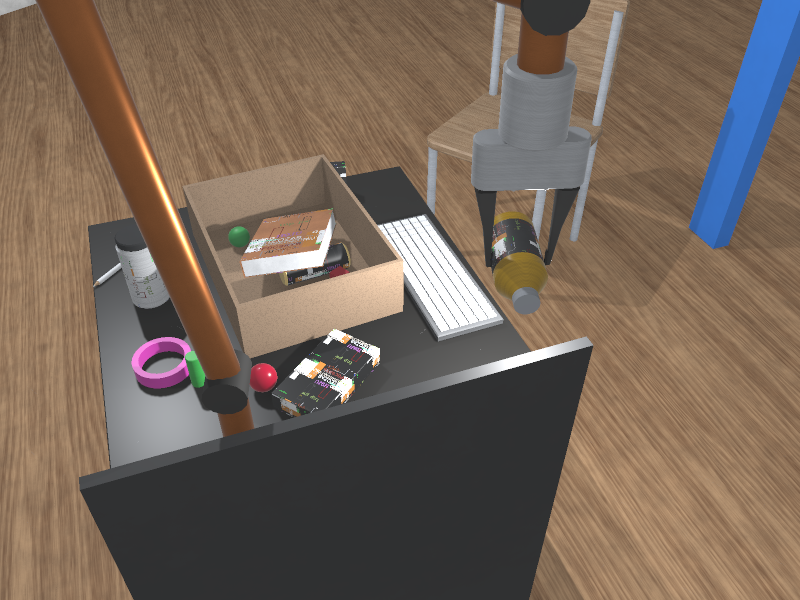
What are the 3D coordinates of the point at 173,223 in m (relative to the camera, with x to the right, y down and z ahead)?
(-0.244, -0.082, 0.786)

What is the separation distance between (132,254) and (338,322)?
1.237 feet

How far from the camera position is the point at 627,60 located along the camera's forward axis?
3.838 meters

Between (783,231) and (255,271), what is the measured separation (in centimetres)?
217.6

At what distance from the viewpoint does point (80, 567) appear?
169.5cm

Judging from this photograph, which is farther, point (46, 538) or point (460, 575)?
point (46, 538)

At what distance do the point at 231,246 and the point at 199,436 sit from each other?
0.486 metres

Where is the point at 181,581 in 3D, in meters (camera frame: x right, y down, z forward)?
(-0.330, 0.425, 1.103)

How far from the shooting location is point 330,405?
1.146 metres

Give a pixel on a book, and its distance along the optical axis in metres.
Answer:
(289,243), 1.360 metres

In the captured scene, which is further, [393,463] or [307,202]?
[307,202]

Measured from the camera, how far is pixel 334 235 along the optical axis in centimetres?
153.3

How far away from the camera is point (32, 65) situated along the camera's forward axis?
3.756 m

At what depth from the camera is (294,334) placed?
1278mm

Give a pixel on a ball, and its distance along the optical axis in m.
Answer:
[263, 377], 1.179 m

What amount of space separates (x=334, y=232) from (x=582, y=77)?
117.5 centimetres

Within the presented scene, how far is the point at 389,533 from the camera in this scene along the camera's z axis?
1.230m

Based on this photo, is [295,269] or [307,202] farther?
[307,202]

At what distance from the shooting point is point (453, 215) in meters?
2.768
